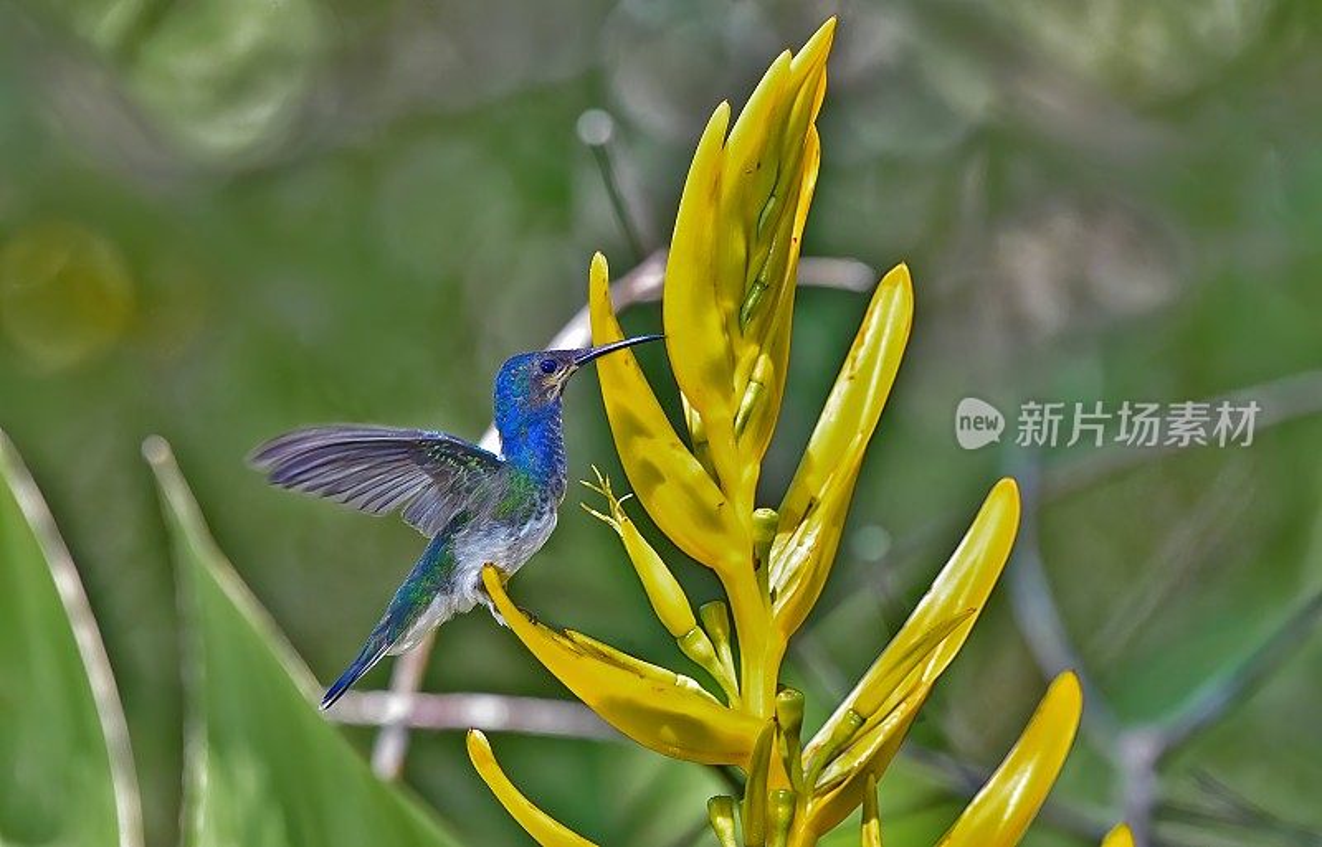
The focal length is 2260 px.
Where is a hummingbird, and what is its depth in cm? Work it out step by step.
Position in the image: (445, 494)
Edge pixels: (323, 699), (663, 335)
Apparent size = √((663 − 323)² + (699 − 335)²) = 498 px
Actual size ≈ 9.4 cm
Depth = focal length × actual size / apparent size = 2260 × 9.4 / 498 = 42.7 cm
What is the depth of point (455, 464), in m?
0.431
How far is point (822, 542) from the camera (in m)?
0.336
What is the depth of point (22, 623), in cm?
38.7
